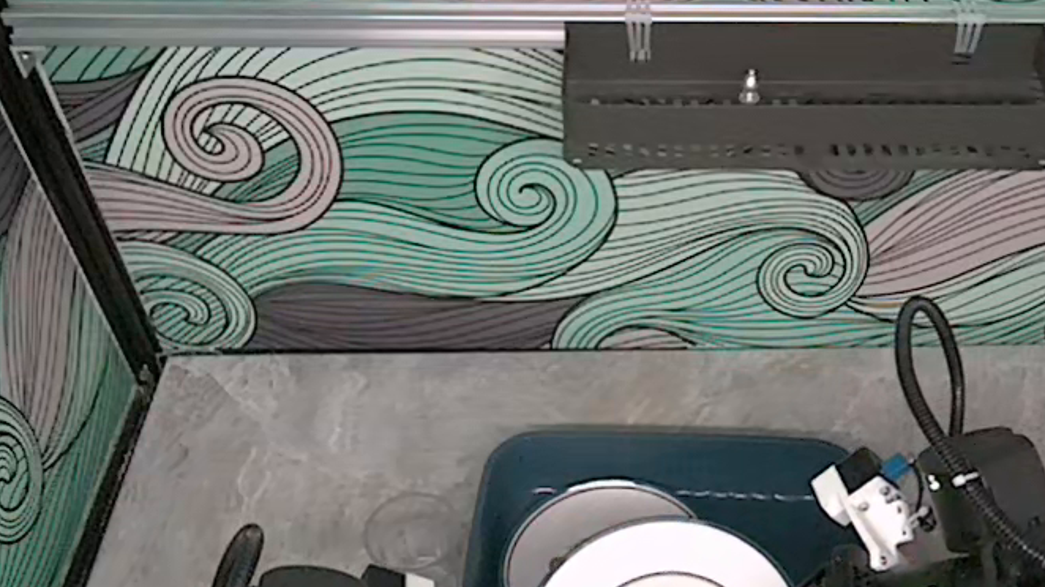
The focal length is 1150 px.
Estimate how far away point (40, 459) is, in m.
1.086
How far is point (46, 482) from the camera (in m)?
1.092
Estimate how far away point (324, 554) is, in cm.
108.0
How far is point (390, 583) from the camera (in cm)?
74.2
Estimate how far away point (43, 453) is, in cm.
109.2
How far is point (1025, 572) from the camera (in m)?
0.639
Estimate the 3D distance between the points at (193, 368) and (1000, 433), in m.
0.903
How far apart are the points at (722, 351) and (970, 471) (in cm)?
66.4
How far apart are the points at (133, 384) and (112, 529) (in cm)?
23.7
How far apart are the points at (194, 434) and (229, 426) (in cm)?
3.5
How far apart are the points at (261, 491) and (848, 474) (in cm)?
62.2
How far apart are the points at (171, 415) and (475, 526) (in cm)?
40.1
